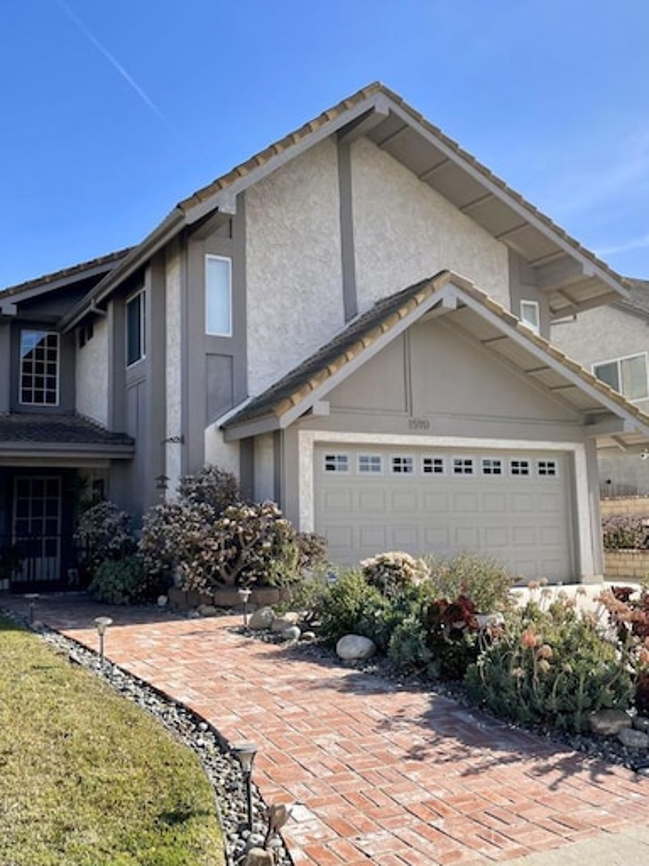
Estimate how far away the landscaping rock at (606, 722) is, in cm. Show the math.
Edge pixels: (586, 722), (632, 722)
True span ≈ 32.8 cm
Apparent span = 632 − 586 = 46 px
Focal length ≈ 760 px
Depth = focal length × true span / apparent span = 760 × 32.8 / 46 = 541.9 cm
